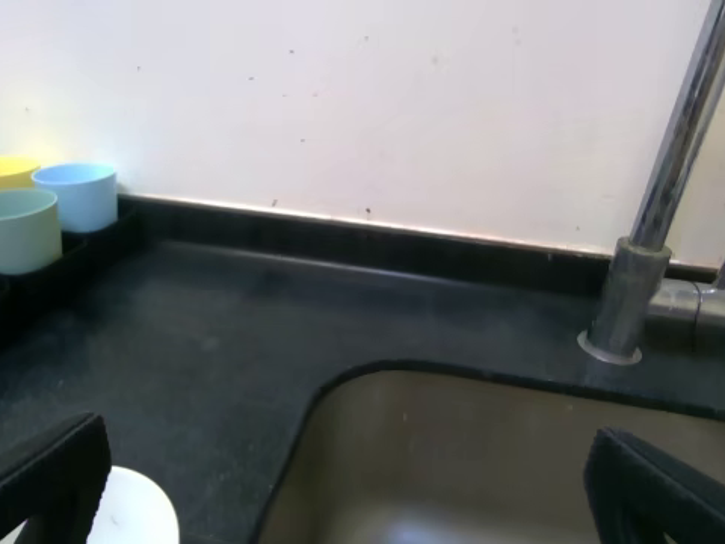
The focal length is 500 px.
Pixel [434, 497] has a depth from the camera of 276 mm.
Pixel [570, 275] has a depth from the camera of 462 mm.
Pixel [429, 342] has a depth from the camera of 393 mm.
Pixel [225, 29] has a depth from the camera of 444 mm.
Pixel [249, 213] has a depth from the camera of 502 mm.
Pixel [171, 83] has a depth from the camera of 475 mm.
